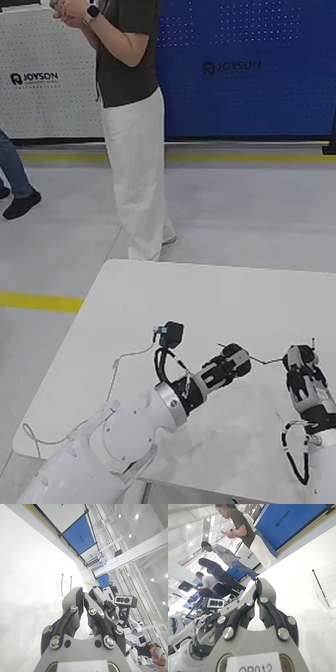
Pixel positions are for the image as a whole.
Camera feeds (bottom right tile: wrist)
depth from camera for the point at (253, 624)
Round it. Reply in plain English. About 35 cm.
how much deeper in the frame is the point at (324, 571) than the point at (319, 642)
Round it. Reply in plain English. Something like 5 cm.
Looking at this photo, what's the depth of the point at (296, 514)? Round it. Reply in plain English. 133 cm from the camera.
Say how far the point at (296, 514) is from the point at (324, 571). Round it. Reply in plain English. Roughly 212 cm.
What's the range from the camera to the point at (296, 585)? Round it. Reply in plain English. About 25 cm from the camera.
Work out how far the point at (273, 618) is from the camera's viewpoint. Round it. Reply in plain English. About 7 cm.
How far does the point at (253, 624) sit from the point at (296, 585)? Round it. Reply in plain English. It's about 26 cm.
